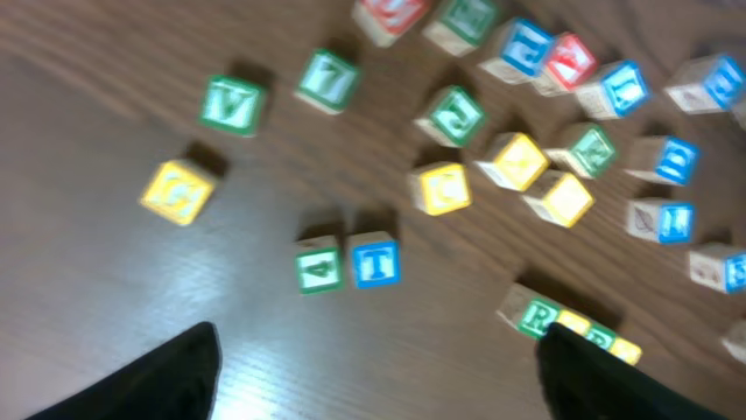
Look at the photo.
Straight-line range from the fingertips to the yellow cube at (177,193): 185 mm.
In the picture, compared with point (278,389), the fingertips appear higher.
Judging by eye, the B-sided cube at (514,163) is 266 mm from the camera.
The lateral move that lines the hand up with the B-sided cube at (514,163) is 98 mm to the right.
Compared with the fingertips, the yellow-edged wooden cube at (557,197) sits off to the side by 134 mm to the right.
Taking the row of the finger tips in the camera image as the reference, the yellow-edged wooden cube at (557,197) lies above it.
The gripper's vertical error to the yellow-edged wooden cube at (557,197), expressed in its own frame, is 41 mm down.
